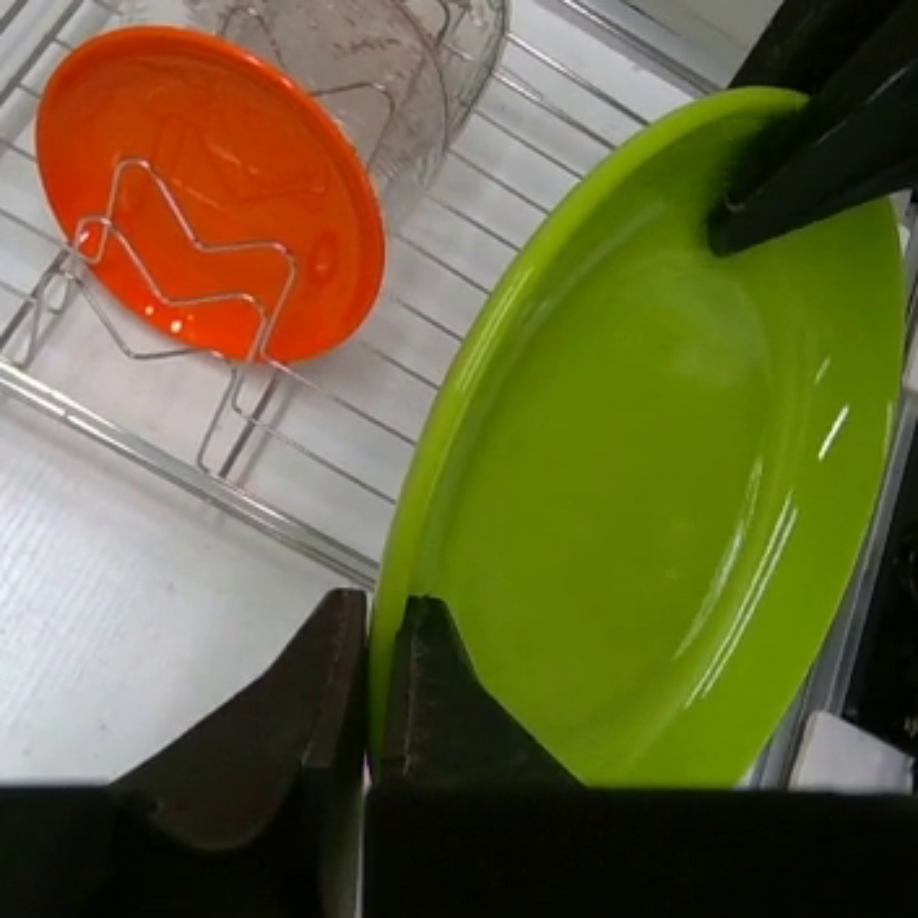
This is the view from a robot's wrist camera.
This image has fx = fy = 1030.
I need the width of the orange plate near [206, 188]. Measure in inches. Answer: 5.9 inches
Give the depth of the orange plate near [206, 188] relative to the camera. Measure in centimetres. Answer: 40.5 centimetres
